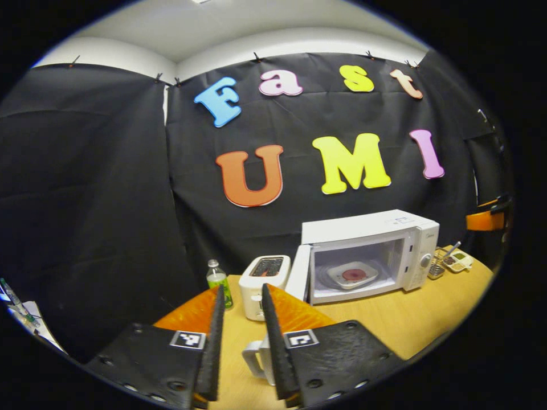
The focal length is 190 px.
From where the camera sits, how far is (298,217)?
0.761 metres

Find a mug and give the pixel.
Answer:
(258, 358)

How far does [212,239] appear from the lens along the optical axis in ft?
2.574

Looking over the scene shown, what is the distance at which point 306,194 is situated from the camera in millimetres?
761

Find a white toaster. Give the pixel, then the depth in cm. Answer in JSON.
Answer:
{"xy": [251, 289], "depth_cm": 38.3}

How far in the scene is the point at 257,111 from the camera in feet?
2.508

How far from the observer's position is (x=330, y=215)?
2.482 ft

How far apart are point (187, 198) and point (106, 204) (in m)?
0.361

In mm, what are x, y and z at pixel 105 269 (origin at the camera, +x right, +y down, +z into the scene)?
(-619, 281, 418)

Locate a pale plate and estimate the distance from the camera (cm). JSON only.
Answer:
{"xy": [352, 275], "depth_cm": 50.1}

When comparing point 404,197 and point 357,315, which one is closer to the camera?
point 357,315

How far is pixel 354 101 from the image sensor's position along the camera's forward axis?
72.0 cm

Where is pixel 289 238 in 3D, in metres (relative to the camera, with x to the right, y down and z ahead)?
(0.069, 0.163, 0.760)

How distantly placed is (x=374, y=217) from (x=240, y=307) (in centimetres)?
54.0

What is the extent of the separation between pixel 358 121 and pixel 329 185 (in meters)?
0.401

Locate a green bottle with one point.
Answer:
(217, 282)

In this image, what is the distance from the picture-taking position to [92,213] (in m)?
0.412

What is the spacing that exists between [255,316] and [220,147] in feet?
2.514

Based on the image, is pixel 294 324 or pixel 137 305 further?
pixel 137 305

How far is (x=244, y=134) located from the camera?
77.0 centimetres

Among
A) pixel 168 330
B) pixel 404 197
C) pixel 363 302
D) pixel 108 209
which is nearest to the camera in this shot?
pixel 168 330
